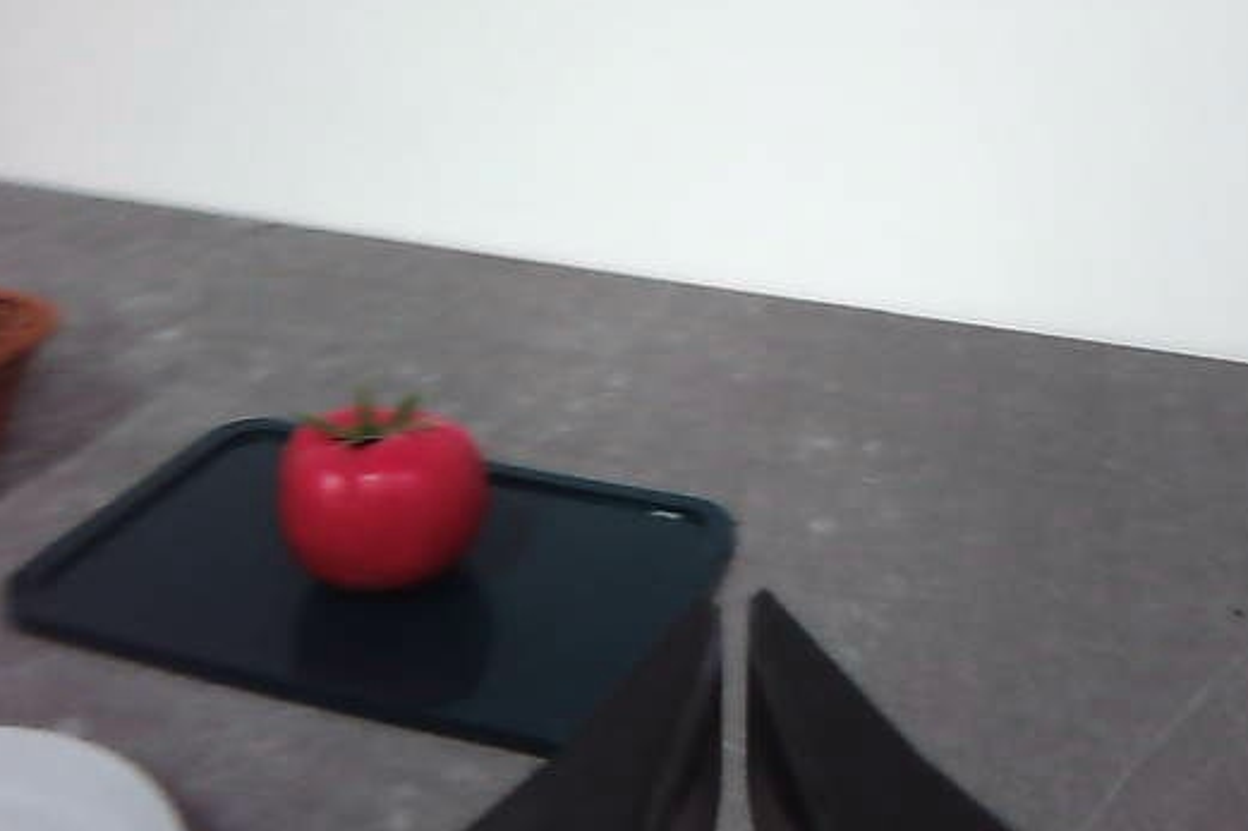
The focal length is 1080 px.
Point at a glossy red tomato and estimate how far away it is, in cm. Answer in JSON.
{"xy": [377, 511], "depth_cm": 40.8}
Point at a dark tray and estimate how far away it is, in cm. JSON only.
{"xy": [178, 578], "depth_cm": 44.2}
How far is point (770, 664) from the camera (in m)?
0.102
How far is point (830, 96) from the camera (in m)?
0.704
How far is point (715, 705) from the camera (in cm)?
10.7
